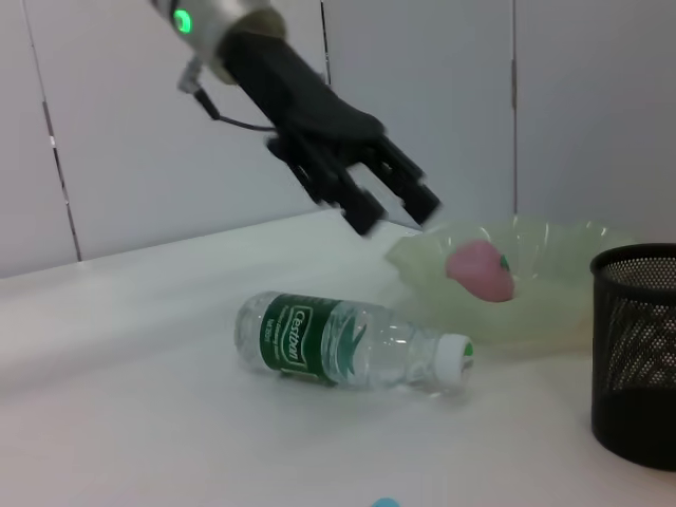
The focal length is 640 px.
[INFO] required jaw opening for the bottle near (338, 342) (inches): 2.4
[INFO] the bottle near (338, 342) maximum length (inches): 7.1
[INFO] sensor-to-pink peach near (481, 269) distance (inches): 22.4
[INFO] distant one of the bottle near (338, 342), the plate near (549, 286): plate
